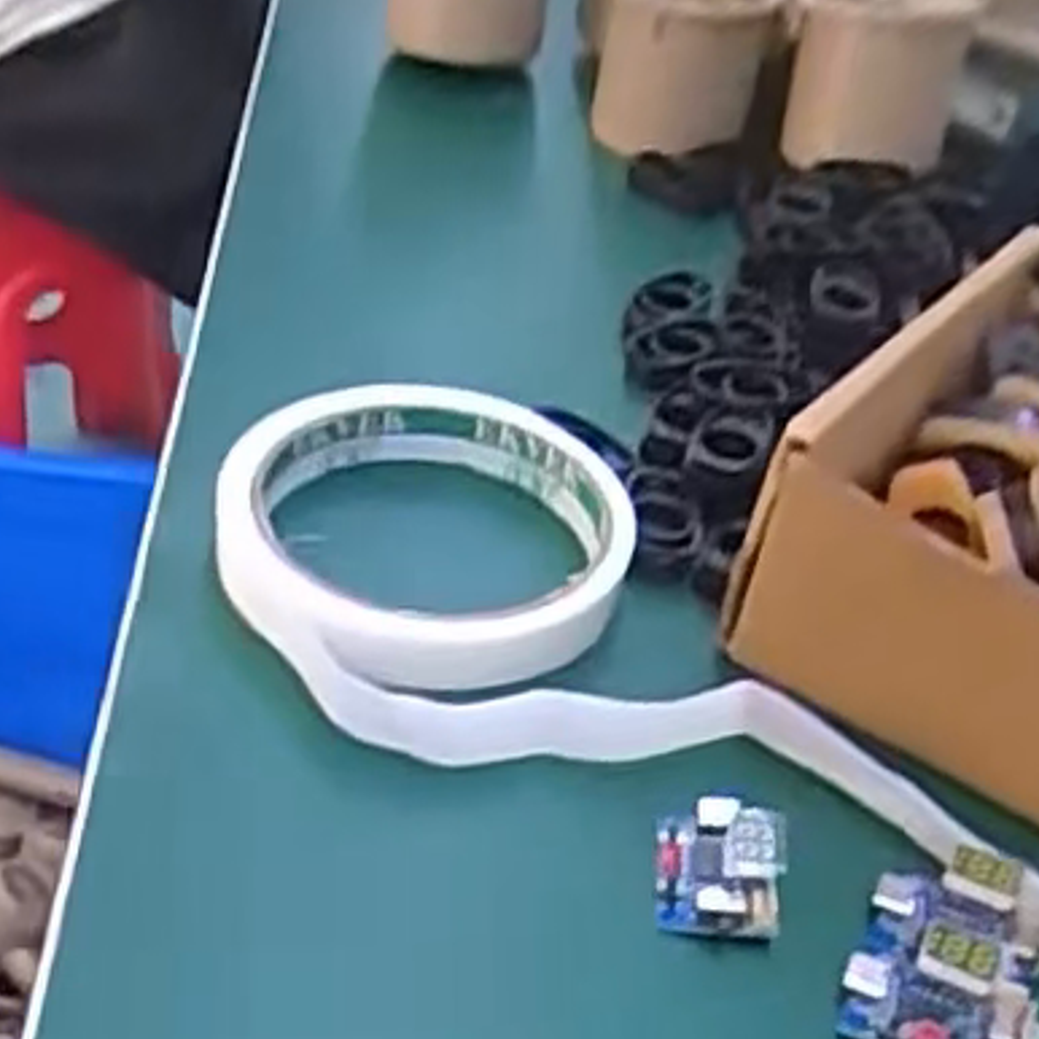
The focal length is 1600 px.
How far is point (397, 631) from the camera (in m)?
0.349
